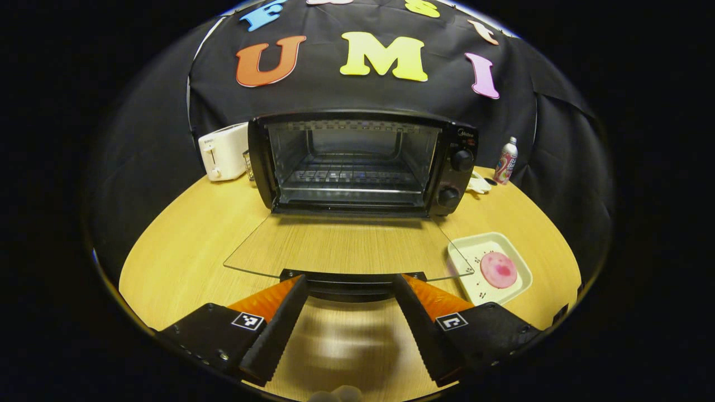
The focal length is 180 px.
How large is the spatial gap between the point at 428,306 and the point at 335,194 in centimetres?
24.2

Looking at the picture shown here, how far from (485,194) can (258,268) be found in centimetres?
54.5

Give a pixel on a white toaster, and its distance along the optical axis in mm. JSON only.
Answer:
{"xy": [223, 151], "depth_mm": 353}

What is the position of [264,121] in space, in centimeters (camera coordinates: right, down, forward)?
(-12.3, -12.9, 19.4)

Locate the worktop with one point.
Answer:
(184, 234)

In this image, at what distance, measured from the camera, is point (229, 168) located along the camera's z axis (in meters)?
0.39

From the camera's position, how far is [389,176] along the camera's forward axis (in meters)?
0.34

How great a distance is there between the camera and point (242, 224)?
0.942 ft

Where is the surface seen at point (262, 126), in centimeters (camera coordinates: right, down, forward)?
(-12.8, -12.3, 19.9)

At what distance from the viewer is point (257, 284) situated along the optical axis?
0.636 feet

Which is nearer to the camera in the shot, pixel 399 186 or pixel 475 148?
pixel 475 148

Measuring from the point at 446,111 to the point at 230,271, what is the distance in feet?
2.85

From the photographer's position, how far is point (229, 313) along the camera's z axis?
0.203 feet

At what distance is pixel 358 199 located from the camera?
29.7cm

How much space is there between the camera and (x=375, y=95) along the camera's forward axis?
1.802 feet

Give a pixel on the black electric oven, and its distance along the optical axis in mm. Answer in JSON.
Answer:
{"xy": [357, 162], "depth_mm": 406}

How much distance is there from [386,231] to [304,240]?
0.439 feet

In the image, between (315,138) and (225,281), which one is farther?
(315,138)

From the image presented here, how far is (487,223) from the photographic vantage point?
0.30 metres

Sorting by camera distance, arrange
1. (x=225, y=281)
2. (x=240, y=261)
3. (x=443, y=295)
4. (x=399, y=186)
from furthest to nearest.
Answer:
(x=399, y=186) → (x=240, y=261) → (x=225, y=281) → (x=443, y=295)
